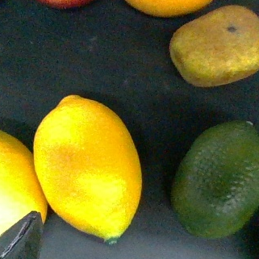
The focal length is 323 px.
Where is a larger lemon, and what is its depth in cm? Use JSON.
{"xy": [86, 166], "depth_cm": 18.9}
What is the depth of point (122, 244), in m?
0.23
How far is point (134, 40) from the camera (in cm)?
27.2
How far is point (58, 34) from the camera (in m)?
0.27
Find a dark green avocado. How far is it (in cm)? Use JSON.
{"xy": [221, 178], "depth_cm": 19.1}
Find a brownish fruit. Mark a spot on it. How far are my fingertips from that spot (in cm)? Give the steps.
Where the fingertips would meet: pixel (169, 224), depth ≈ 10.0 cm
Brownish fruit: pixel (218, 45), depth ≈ 22.0 cm
Ahead = object depth - fingertip depth = 22.0 - 10.0 = 12.0 cm
Right of the fingertips ≈ 4.3 cm
Down from the fingertips ≈ -9.6 cm
Distance = √(ahead² + right² + down²) = √(12.0² + 4.3² + (-9.6)²) = 16.0 cm
